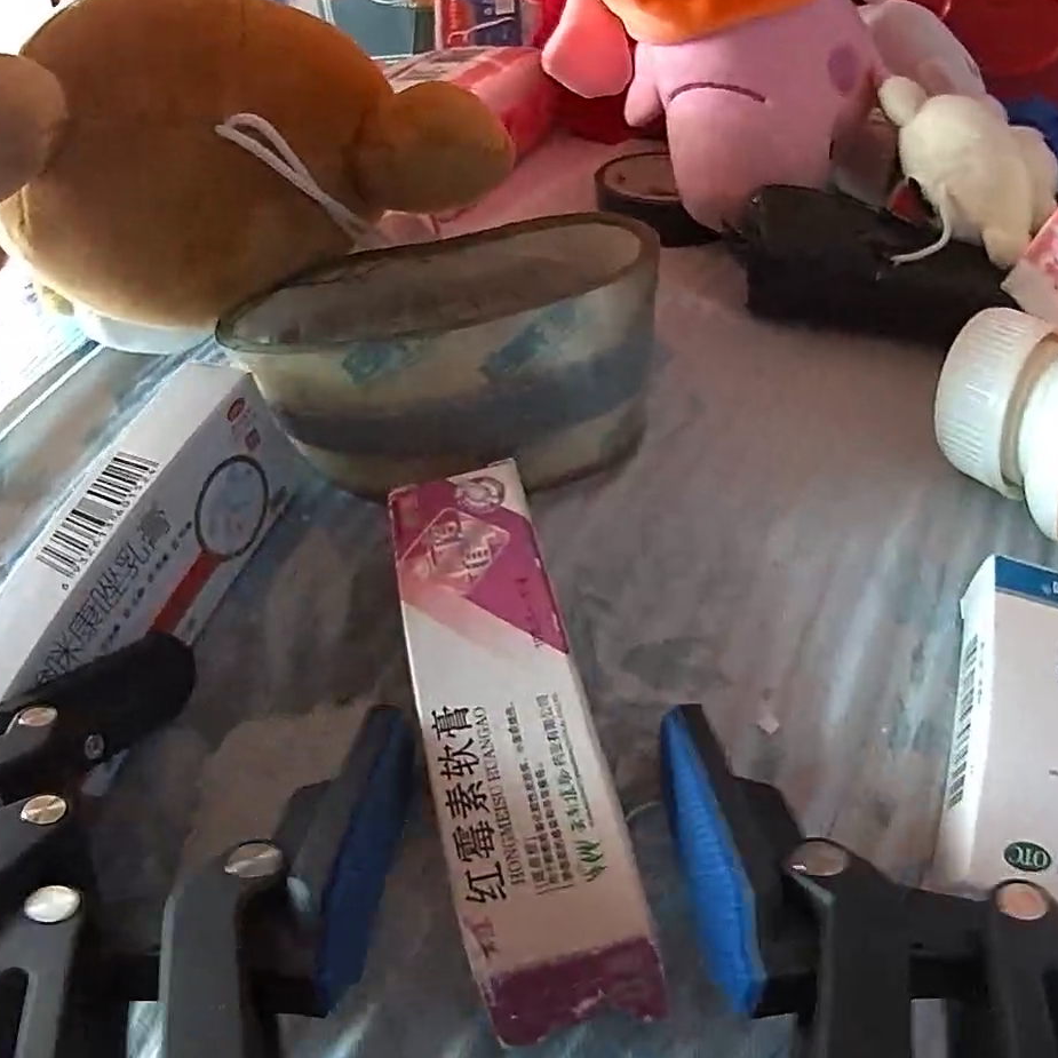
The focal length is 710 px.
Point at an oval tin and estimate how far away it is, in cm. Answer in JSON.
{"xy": [460, 355], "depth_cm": 13.7}
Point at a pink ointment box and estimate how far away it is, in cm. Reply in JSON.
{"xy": [523, 744], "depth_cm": 10.3}
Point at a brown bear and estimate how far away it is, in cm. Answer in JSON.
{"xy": [174, 149], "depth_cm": 11.5}
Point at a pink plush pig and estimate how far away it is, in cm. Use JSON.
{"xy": [723, 57], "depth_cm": 17.2}
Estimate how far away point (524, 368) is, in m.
0.141
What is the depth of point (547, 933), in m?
0.085
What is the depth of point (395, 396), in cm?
14.1
